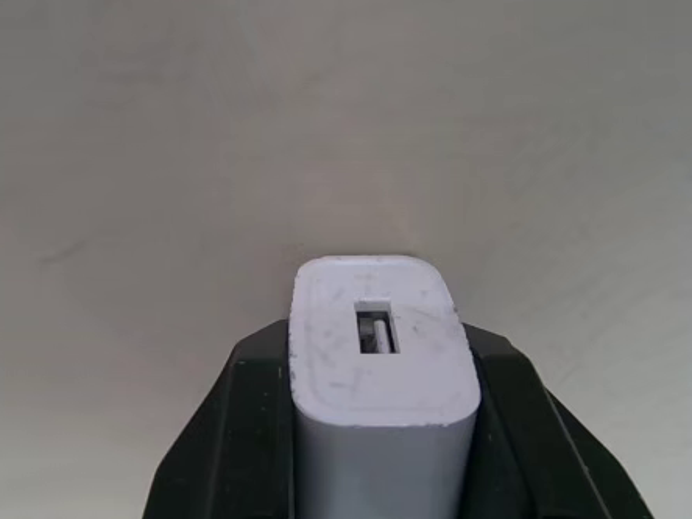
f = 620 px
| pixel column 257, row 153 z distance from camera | 8.6 centimeters. |
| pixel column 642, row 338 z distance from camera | 11.1 centimeters. |
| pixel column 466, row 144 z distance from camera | 8.7 centimeters. |
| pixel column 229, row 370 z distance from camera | 7.6 centimeters. |
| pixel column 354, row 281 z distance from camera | 8.9 centimeters. |
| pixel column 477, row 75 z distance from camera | 8.2 centimeters. |
